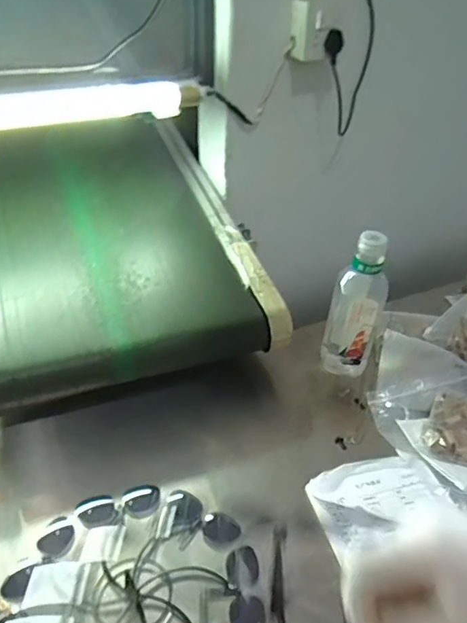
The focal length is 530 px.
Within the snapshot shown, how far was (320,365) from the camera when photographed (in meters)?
0.890

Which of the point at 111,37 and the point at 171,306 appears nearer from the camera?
the point at 171,306

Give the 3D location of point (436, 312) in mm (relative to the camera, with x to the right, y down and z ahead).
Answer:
(403, 1, 1056)

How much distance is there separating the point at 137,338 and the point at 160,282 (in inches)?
4.68

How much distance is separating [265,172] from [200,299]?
1.174 ft

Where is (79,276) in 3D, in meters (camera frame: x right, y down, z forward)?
(-0.235, -0.054, 0.813)

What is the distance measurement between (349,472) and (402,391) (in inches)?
6.63

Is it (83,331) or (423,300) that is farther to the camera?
(423,300)

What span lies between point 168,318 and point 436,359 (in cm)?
44.9

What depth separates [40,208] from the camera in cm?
91.1

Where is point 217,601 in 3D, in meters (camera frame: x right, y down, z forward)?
(-0.017, 0.320, 0.577)

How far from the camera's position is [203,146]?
3.374 feet

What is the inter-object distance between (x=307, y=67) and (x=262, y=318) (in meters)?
0.430

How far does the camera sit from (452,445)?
0.717m

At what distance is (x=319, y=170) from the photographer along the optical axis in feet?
3.512

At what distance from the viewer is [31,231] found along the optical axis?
2.850 feet

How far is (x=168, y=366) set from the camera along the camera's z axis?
2.482 ft

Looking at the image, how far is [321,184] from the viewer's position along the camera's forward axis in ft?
3.615

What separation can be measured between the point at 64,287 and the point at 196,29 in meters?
0.486

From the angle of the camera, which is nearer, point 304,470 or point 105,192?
point 304,470

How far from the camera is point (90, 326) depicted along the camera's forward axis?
75.1cm

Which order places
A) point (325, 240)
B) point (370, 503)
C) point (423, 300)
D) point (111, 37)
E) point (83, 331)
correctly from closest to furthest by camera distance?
point (370, 503)
point (83, 331)
point (423, 300)
point (325, 240)
point (111, 37)

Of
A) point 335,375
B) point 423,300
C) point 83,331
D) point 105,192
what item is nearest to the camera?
point 83,331
